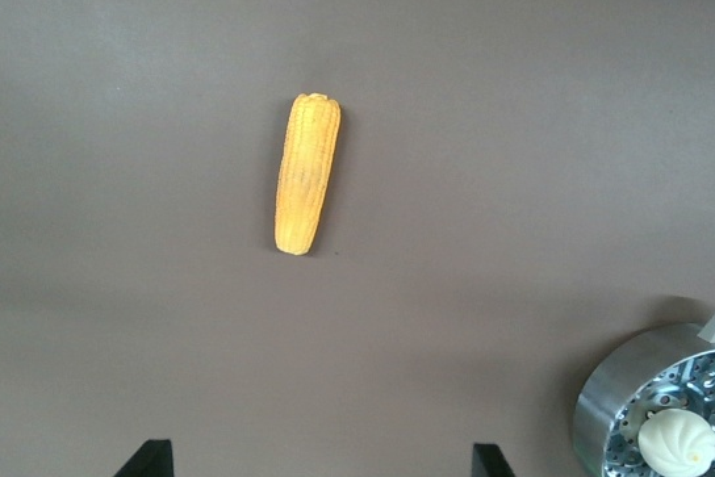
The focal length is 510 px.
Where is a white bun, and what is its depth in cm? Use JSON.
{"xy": [678, 443], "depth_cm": 54.2}
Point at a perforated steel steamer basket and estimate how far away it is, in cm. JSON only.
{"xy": [621, 405], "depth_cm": 50.6}
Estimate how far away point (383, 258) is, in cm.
54.6
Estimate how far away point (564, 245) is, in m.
0.54
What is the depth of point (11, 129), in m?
0.51
